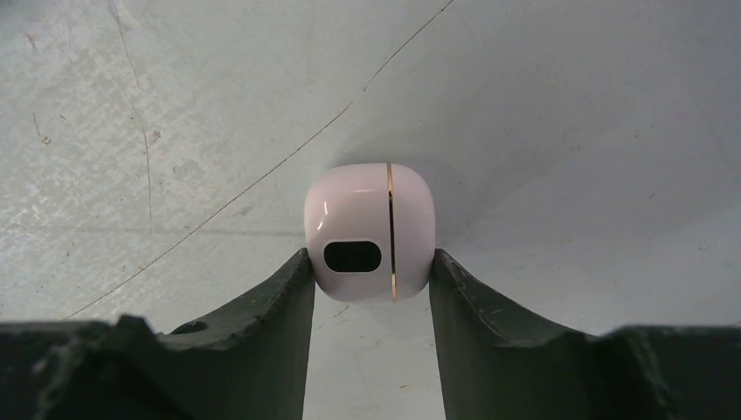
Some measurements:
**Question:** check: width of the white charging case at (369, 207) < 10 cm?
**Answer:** yes

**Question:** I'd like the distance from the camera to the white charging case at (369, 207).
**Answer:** roughly 12 cm

